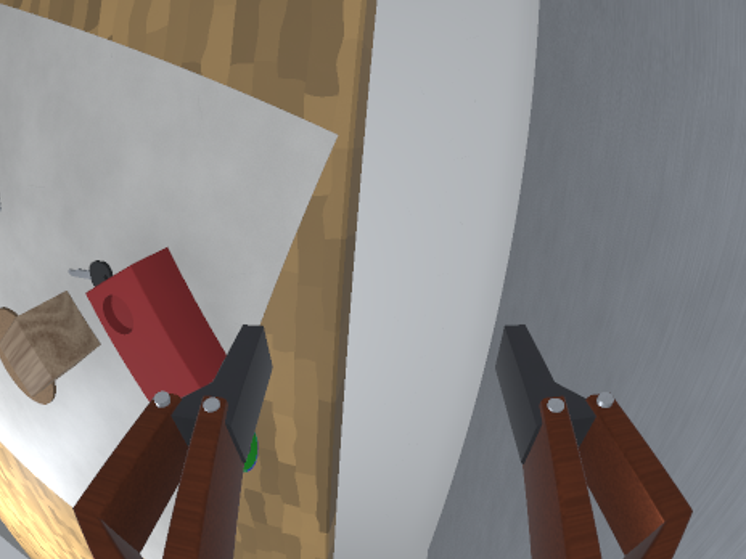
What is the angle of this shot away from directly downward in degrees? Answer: roughly 23°
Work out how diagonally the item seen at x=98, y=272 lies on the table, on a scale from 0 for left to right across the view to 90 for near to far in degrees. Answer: roughly 1°
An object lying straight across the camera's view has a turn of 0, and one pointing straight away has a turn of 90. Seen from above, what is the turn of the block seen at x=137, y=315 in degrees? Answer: roughly 65°
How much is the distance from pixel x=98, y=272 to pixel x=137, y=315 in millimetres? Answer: roughly 66 mm
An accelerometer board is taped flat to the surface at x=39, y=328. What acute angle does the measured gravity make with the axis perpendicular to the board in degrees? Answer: roughly 90°
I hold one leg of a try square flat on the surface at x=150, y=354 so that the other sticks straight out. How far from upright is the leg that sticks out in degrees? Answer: roughly 0°
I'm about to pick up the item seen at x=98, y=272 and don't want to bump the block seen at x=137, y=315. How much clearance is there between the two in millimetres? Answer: roughly 8 mm
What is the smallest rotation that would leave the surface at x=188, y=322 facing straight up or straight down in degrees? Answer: roughly 90°
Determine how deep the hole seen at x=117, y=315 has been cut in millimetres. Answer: roughly 7 mm
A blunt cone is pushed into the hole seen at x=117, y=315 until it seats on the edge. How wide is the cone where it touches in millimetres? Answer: roughly 23 mm
